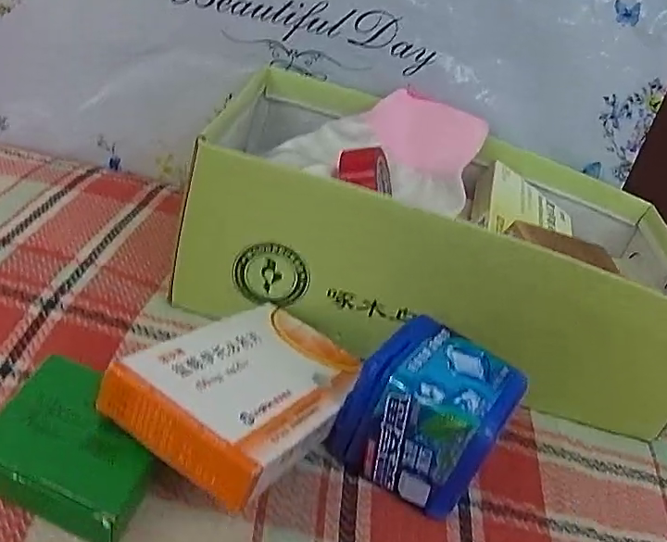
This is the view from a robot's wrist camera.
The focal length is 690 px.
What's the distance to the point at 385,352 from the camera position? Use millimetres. About 262 mm
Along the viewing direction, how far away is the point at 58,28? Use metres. About 0.427 m
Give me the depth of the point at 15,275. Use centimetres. About 31.9 cm
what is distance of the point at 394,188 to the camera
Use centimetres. About 38.2 cm
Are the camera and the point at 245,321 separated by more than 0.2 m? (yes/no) Yes
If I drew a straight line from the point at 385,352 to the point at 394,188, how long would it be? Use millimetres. About 144 mm
